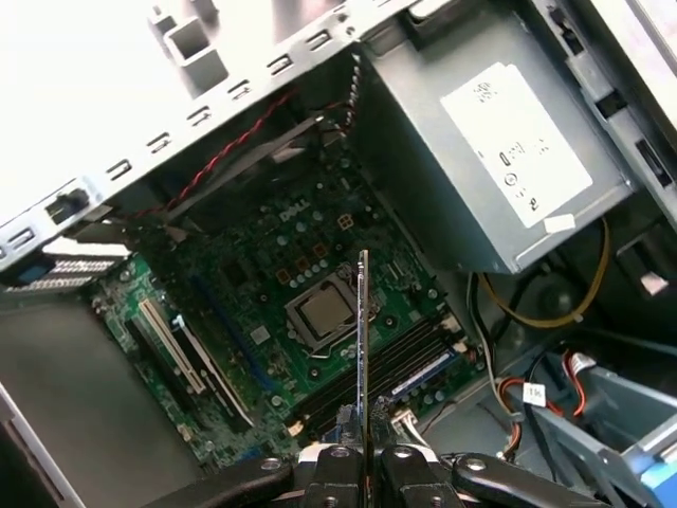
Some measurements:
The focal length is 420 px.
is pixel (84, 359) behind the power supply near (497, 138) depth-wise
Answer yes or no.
yes

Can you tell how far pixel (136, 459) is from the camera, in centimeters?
I'd estimate 28.7 centimeters.

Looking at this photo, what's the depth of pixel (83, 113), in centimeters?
It's about 35.7 centimeters away.

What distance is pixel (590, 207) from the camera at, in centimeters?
Estimated at 21.4 centimeters.

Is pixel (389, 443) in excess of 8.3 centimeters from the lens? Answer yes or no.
yes

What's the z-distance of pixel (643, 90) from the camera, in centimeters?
The depth is 20.0 centimeters.

